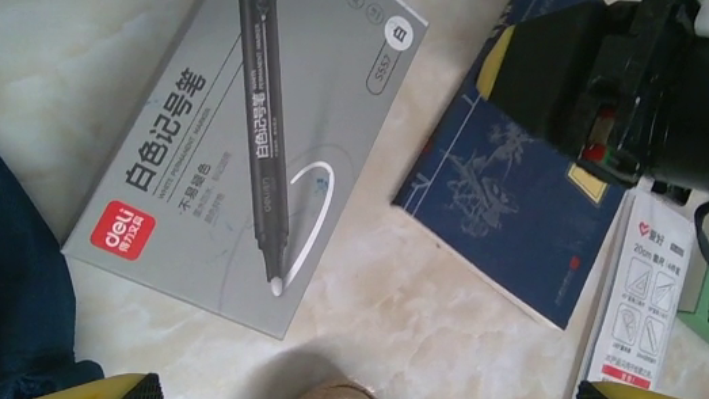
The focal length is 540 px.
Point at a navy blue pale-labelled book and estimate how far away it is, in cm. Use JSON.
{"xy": [490, 189], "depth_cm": 28.6}
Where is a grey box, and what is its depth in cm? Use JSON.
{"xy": [164, 223], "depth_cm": 18.1}
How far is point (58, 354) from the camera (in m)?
0.170
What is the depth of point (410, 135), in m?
0.269
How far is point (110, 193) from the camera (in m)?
0.172
